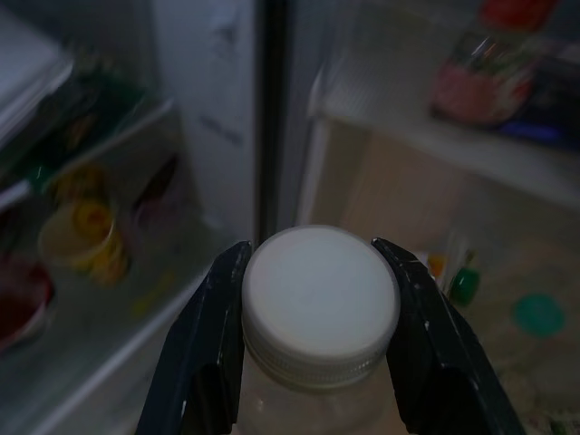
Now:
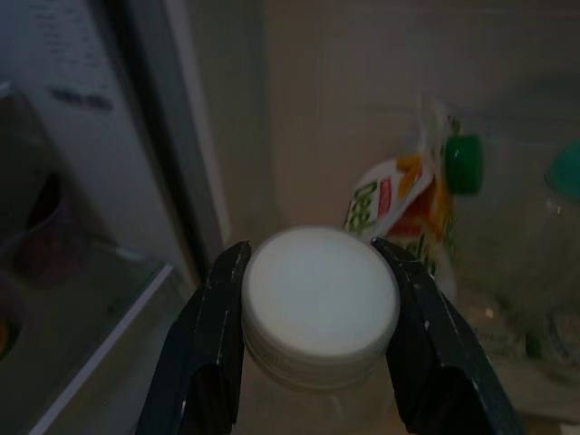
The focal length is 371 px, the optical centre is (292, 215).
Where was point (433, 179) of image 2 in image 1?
hidden
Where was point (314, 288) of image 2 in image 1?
moved
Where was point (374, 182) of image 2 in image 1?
hidden
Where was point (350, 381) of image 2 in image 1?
on the gripper
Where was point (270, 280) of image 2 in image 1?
moved
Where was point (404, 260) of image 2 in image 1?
on the gripper
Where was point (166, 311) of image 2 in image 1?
hidden
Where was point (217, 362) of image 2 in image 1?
on the gripper
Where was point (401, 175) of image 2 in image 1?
hidden
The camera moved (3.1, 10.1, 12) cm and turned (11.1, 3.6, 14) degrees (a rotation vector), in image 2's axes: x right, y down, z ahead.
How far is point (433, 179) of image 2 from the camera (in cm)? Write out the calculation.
Same point in image 1: hidden, so can't triangulate
Depth by eye ≈ 16.9 cm
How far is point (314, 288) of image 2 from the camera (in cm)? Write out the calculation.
Same point in image 1: it moved, so can't triangulate
Depth by eye ≈ 8.1 cm
